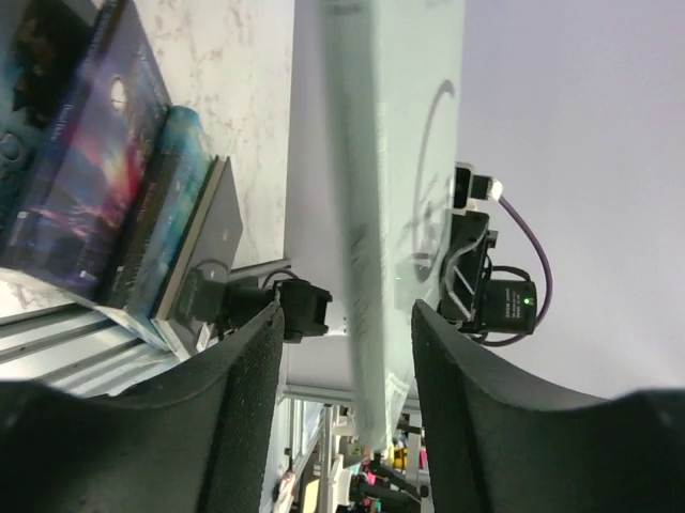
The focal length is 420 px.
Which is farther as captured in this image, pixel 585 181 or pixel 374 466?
pixel 374 466

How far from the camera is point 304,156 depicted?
893 mm

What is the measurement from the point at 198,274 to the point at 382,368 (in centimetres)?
33.4

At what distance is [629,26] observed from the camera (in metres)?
0.763

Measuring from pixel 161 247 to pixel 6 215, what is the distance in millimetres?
129

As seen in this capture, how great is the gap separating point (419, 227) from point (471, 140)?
71.2 cm

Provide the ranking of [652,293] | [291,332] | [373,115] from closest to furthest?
[373,115]
[291,332]
[652,293]

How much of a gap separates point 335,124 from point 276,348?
0.242 feet

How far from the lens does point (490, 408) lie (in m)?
0.065

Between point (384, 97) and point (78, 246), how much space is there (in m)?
0.272

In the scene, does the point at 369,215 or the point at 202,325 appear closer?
the point at 369,215

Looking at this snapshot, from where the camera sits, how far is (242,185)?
26.23 inches

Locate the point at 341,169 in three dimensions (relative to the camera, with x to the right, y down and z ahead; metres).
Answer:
(-0.002, -0.027, 0.126)

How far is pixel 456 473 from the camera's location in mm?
87

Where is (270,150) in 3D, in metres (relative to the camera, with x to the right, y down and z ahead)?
(-0.144, -0.199, 0.772)

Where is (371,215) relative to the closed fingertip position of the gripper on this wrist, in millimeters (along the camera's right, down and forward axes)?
(9, -32, -15)

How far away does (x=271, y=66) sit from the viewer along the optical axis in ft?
2.460

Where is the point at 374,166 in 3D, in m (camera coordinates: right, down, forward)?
(0.008, -0.027, 0.125)

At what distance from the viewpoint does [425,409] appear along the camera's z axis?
0.120m

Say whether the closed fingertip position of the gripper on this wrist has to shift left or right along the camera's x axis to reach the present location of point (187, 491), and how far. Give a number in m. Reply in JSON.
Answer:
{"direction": "left", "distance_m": 0.024}

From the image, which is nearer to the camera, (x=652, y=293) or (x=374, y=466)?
(x=652, y=293)

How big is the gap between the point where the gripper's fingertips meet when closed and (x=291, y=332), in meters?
0.429

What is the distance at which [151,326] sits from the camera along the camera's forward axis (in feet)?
1.296

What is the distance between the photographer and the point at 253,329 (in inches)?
4.54

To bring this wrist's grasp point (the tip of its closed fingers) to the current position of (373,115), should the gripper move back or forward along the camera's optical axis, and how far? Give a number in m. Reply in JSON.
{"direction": "back", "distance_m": 0.032}

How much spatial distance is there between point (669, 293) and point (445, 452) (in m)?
0.903

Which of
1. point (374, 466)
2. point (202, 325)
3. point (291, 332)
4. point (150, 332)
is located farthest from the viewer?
point (374, 466)
